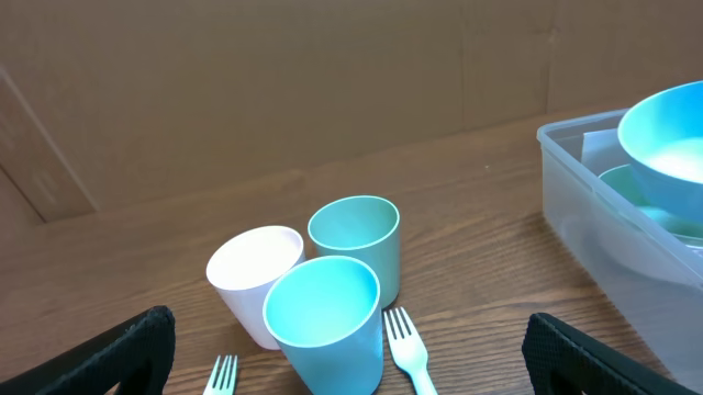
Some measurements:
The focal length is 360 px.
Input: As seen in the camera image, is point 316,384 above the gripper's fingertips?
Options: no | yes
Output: no
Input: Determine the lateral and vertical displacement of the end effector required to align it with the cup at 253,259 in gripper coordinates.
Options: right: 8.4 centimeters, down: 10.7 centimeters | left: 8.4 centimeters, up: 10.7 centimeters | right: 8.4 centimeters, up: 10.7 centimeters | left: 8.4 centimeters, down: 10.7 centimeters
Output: left: 8.4 centimeters, down: 10.7 centimeters
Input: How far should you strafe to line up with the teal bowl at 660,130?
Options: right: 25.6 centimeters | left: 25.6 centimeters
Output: right: 25.6 centimeters
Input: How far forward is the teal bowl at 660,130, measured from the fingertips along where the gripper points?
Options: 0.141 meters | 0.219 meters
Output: 0.219 meters
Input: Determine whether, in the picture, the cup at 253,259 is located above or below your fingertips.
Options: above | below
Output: above
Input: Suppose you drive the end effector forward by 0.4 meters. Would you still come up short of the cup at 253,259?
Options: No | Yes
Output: No
